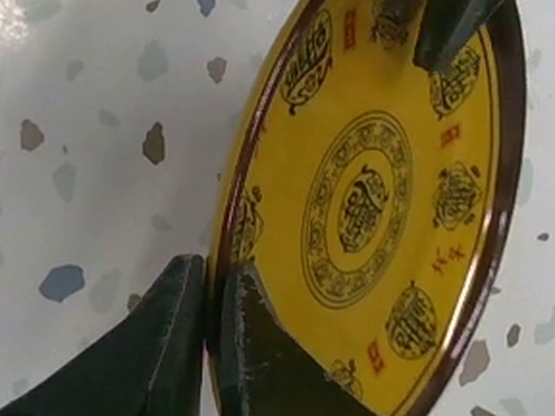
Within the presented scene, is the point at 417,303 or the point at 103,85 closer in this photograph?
the point at 417,303

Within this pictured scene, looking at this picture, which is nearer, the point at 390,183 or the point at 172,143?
the point at 390,183

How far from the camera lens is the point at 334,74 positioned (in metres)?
0.19

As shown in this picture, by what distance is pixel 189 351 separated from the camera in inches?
4.16

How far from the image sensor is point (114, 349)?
0.323 feet

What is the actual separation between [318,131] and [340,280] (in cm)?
4.7

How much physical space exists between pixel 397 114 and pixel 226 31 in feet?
0.32

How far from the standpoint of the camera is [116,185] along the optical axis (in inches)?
10.78

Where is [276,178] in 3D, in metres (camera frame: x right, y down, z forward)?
(0.000, -0.007, 0.181)

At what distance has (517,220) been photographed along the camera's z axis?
0.34 m

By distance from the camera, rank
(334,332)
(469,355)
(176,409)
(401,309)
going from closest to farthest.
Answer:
(176,409), (334,332), (401,309), (469,355)

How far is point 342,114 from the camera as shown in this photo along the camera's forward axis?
200 millimetres

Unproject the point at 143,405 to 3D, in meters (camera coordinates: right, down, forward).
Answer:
(-0.014, 0.021, 0.082)

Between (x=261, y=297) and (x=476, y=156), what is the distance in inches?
6.06

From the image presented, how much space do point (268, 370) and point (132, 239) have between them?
19.0 cm

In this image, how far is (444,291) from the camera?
0.833ft

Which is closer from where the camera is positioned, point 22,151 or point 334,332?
point 334,332

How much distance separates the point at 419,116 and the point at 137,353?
0.15m

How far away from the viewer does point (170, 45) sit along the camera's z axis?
28.1 centimetres

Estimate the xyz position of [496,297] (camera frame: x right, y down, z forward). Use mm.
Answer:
(94, 38, 329)

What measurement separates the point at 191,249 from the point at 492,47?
0.13 meters

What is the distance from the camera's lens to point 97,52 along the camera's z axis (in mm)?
272

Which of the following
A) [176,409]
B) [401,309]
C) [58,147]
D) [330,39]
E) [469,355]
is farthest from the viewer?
[469,355]
